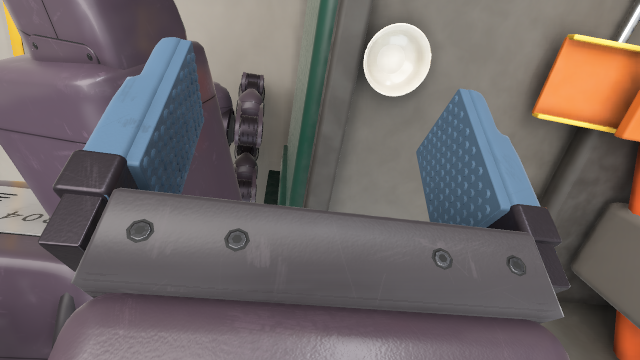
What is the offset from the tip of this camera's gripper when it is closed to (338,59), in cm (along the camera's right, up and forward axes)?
(2.9, 16.5, 39.2)

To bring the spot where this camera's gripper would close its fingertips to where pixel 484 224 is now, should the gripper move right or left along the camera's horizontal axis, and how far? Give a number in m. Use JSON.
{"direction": "right", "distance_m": 0.049}

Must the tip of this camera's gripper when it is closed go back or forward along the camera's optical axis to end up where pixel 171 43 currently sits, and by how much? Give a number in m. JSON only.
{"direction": "back", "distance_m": 0.026}

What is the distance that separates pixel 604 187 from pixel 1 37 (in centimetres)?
204.4

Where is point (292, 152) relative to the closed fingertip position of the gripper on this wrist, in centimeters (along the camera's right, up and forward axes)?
(-8.4, 5.3, 83.6)

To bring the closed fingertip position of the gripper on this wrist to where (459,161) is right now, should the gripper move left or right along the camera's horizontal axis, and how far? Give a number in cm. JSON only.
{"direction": "right", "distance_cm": 4.8}

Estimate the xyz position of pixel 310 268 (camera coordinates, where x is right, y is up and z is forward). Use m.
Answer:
(-0.002, -0.017, 0.062)

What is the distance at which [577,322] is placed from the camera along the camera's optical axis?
718mm

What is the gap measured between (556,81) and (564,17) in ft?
0.35

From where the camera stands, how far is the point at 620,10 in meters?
0.55

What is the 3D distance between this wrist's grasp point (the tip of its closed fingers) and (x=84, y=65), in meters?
0.15

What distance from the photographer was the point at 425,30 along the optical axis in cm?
53.9

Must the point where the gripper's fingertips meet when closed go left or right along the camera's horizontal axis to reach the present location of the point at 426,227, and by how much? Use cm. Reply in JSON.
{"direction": "right", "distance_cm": 2.3}

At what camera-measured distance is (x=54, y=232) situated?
0.210 feet

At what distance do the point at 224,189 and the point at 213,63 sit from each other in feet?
4.20

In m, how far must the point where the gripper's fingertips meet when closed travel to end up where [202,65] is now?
0.15

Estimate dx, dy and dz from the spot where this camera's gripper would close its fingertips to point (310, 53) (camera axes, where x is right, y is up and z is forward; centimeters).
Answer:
(-2.3, 25.4, 59.3)

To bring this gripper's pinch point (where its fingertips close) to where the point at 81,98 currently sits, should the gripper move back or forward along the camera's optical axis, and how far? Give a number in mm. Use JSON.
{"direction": "forward", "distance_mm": 47}

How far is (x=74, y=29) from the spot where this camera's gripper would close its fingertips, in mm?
152

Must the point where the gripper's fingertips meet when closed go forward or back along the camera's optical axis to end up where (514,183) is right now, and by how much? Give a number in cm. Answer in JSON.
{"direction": "back", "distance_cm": 3.3}
